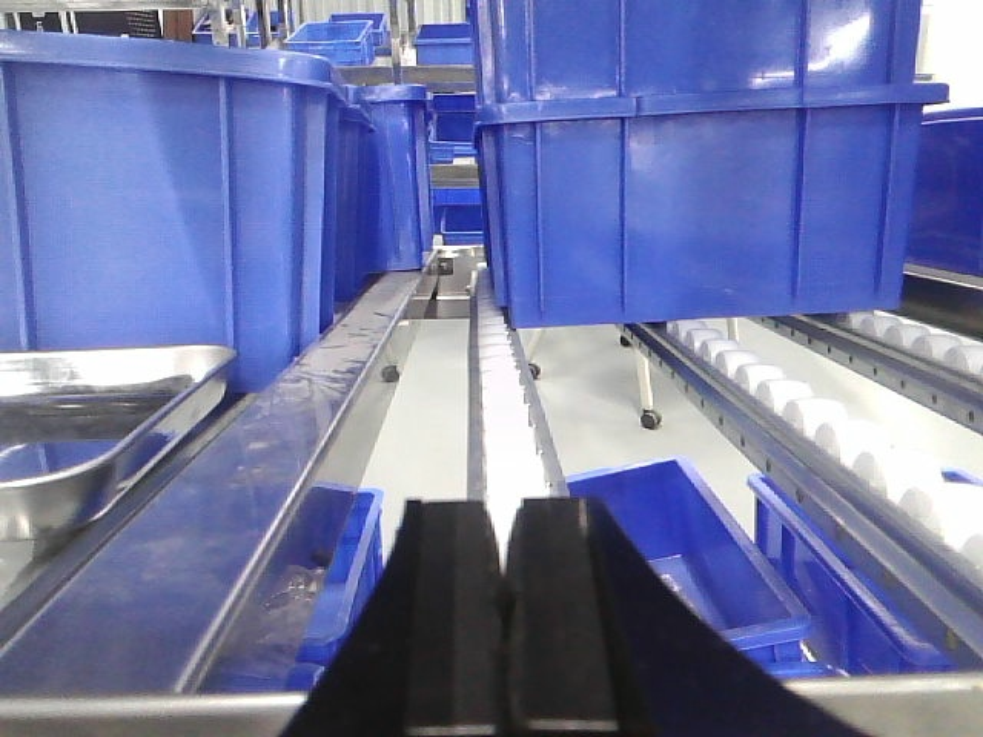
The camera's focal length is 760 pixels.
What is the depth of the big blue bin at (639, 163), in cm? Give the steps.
Actual size ≈ 34.6 cm
Edge pixels: (483, 163), (913, 163)
Size in pixels = 913 - 483 = 430 px
Distance from the camera = focal length * actual size / size in pixels = 760 * 34.6 / 430 = 61.2 cm
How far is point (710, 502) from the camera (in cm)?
108.9
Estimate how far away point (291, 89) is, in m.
0.38
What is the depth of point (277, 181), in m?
0.39
